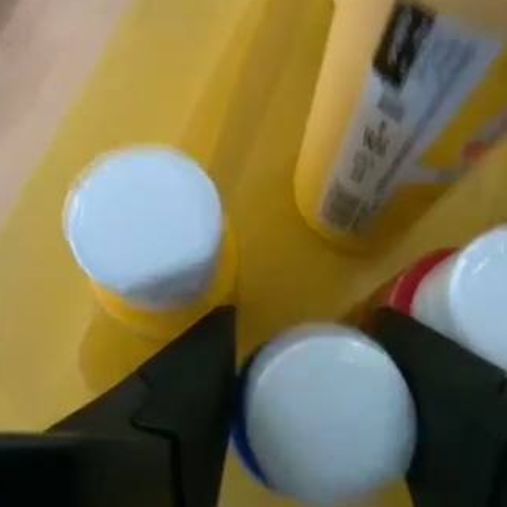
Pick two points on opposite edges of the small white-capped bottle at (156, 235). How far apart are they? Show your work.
Real size ≈ 2.5 cm
Edge pixels: (87, 274), (219, 201)
Size in the image = sqrt((219 - 87)^2 + (274 - 201)^2) = 151 px
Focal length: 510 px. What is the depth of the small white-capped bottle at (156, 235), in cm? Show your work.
Distance from the camera = focal length * real size / size in the image = 510 * 2.5 / 151 = 8.4 cm
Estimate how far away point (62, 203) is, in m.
0.19
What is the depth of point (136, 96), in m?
0.20
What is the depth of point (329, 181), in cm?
14.6
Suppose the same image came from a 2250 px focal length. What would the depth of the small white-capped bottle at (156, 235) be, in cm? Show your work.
Distance from the camera = focal length * real size / size in the image = 2250 * 2.5 / 151 = 37.3 cm
